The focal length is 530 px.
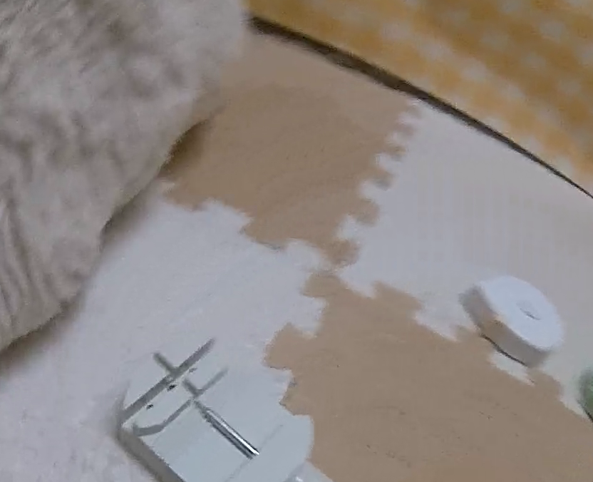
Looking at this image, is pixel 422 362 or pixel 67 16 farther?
pixel 422 362

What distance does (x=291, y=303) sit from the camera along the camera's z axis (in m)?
0.241

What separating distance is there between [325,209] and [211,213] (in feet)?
0.221

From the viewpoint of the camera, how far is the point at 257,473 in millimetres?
146

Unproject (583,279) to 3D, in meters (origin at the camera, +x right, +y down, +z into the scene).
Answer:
(0.209, 0.017, 0.351)

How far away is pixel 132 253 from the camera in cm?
23.6

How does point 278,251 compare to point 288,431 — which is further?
point 278,251

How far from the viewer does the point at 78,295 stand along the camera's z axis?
209 mm

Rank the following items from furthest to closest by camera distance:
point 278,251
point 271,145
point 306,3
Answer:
point 306,3, point 271,145, point 278,251

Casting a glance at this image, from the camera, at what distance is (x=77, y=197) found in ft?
0.558

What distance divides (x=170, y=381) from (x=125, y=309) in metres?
0.055

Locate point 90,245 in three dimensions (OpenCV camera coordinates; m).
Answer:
(-0.073, -0.001, 0.182)

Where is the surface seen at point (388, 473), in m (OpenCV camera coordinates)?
(0.036, 0.089, 0.189)

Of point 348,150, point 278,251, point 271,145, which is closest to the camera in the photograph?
point 278,251

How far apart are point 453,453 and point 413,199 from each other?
182mm

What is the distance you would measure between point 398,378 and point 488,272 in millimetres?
119

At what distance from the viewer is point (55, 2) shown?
13.7 centimetres

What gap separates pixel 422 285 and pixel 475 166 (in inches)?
7.09

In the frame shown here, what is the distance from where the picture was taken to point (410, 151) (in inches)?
15.61

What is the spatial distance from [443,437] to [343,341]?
0.061 metres

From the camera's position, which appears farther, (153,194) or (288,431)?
(153,194)

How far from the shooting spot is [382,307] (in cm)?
25.7

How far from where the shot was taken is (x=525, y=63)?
43.1 centimetres
